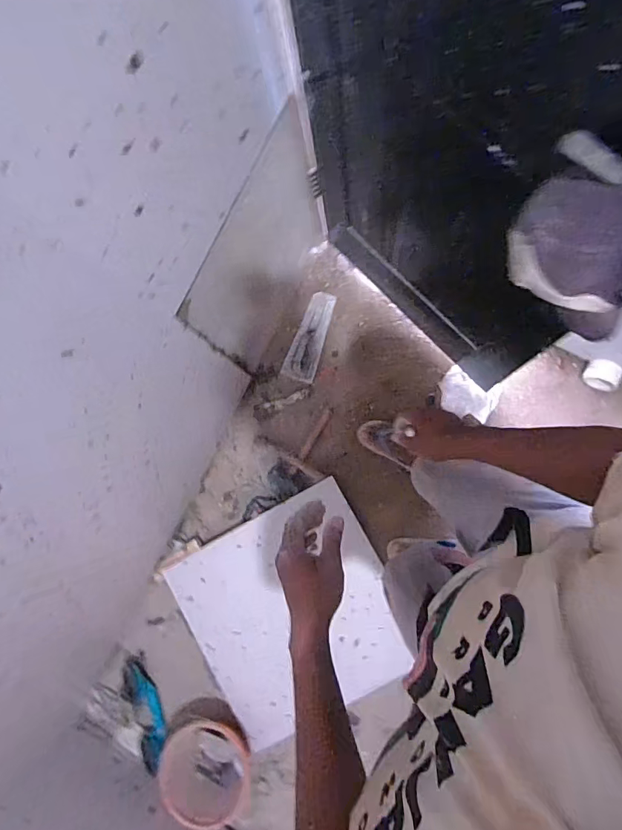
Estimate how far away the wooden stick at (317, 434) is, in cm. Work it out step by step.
Edges: (330, 408), (300, 459)
Physical size ~ 18.8 cm
Size in pixels = sqrt((330 - 300)**2 + (459 - 408)**2) = 59 px
Focal length ~ 460 px
Depth = focal length * physical size / size in pixels = 460 * 18.8 / 59 = 146.6 cm
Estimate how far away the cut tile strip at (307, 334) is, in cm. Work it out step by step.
Edges: (325, 292), (296, 381)
Physical size ~ 30.9 cm
Size in pixels = sqrt((325 - 296)**2 + (381 - 292)**2) = 94 px
Depth = focal length * physical size / size in pixels = 460 * 30.9 / 94 = 151.2 cm
